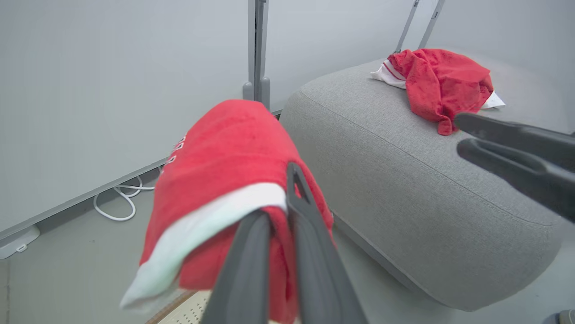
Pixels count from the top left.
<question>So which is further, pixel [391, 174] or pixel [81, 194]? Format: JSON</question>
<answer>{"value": "pixel [81, 194]"}</answer>
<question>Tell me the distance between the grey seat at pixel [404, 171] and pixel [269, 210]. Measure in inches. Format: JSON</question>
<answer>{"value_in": 13.9}</answer>
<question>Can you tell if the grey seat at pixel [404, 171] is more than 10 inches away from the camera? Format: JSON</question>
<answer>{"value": true}</answer>
